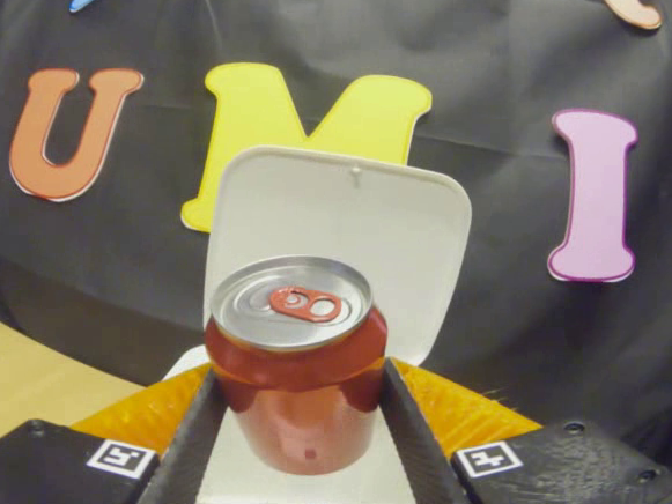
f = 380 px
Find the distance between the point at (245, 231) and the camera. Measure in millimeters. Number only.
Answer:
261
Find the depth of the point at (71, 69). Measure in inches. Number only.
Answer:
19.9
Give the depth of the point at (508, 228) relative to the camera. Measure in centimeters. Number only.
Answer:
49.2
